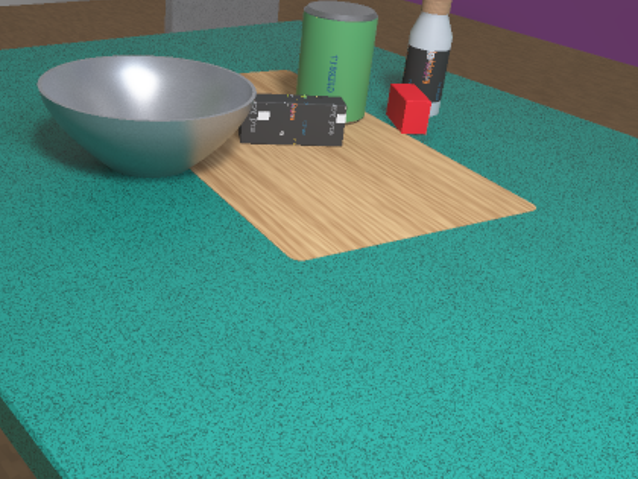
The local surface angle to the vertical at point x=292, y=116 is 0°.
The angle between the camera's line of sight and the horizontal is 27°.
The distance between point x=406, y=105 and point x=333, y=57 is 8.8 cm.
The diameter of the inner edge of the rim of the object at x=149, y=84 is 17.1 cm.
